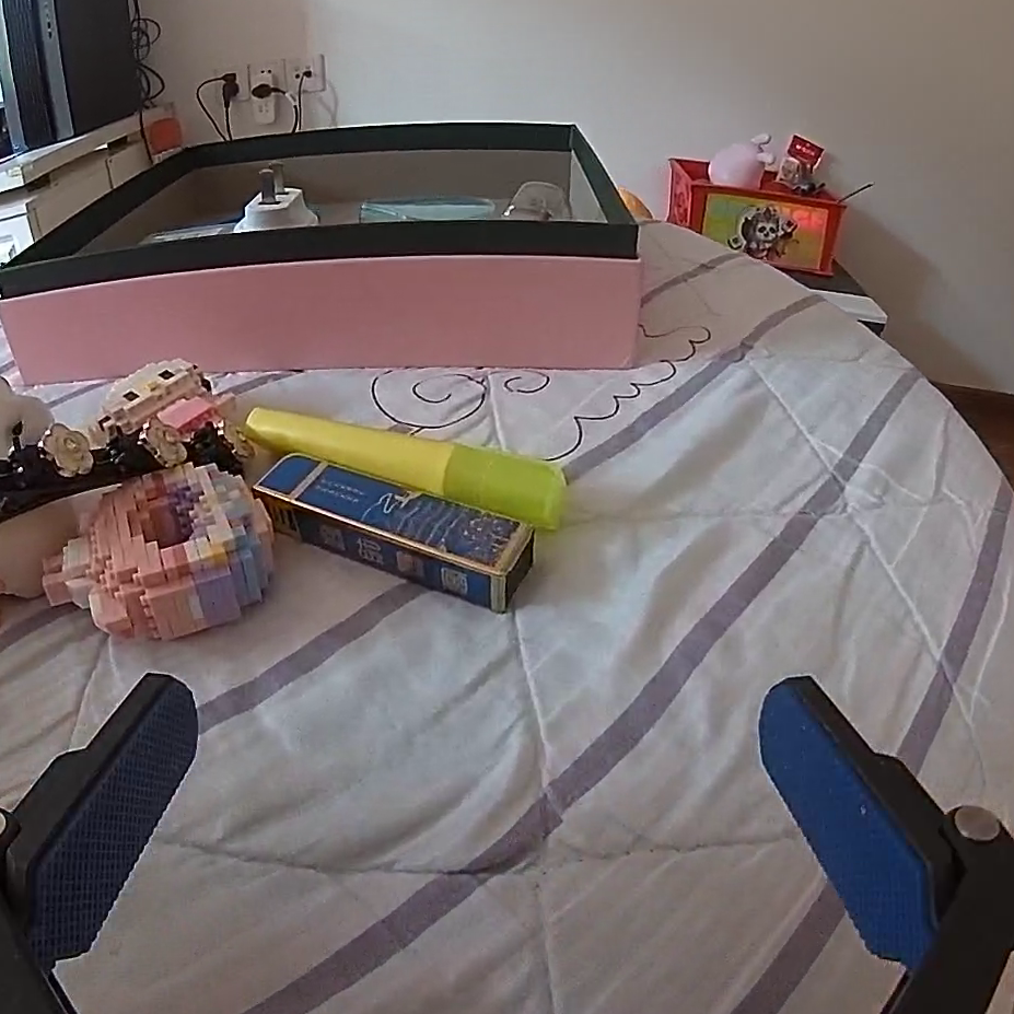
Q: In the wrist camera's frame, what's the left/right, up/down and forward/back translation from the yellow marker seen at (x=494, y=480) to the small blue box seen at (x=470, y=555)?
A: left by 6mm, down by 18mm, back by 13mm
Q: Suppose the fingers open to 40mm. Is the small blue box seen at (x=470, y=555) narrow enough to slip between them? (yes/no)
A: yes
